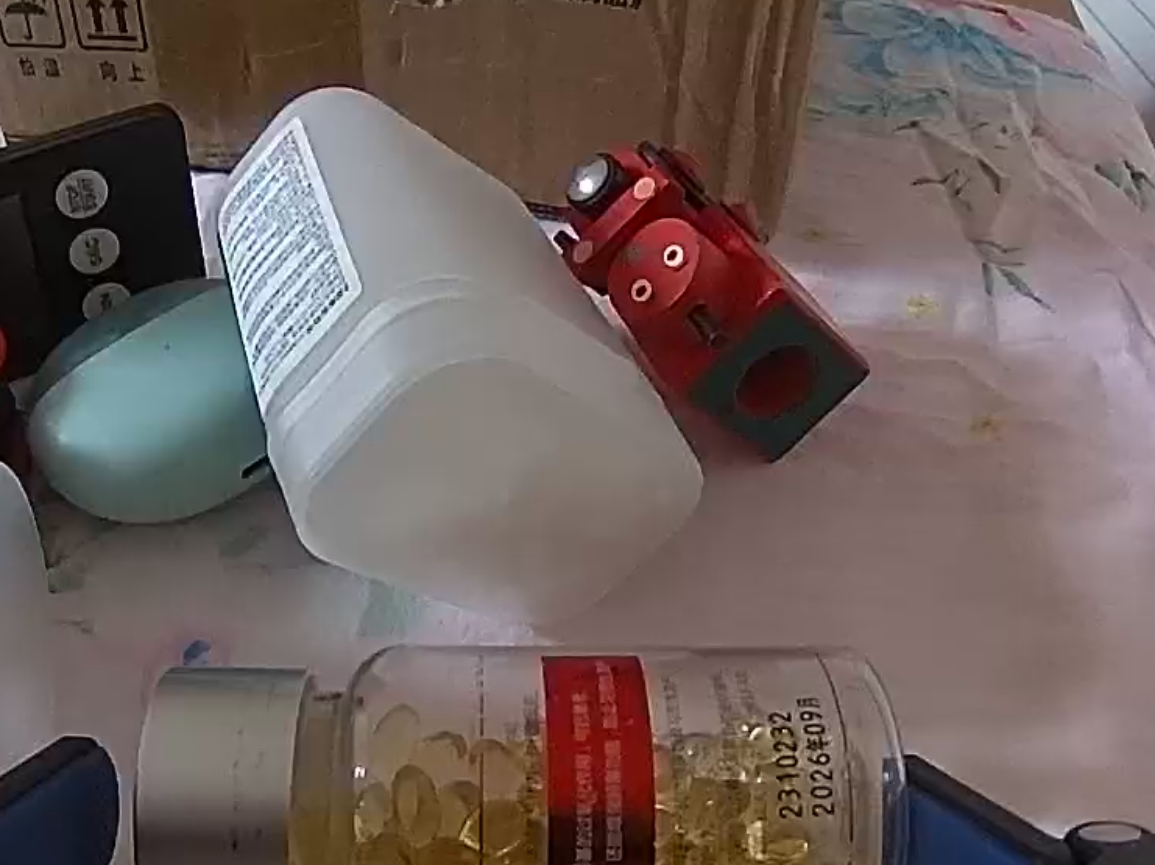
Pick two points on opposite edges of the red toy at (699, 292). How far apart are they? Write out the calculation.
Actual size ≈ 6.4 cm
Opposite edges: (593, 158), (807, 430)
Size in pixels = √((807 - 593)² + (430 - 158)²) = 346 px
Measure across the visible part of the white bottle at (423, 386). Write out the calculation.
Actual size ≈ 9.8 cm
Opposite edges: (248, 152), (585, 603)
Size in pixels = √((585 - 248)² + (603 - 152)²) = 563 px
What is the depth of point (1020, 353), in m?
0.244
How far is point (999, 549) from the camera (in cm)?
20.6
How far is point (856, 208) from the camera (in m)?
0.281
